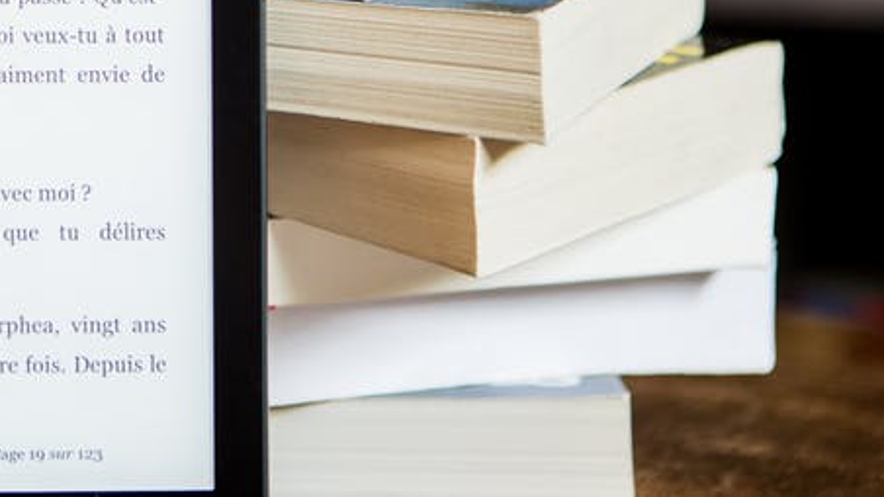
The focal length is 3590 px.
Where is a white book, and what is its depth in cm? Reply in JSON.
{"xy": [572, 263], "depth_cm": 71.7}
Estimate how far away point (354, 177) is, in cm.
69.9
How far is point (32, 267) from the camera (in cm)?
68.9
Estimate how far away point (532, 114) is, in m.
0.672
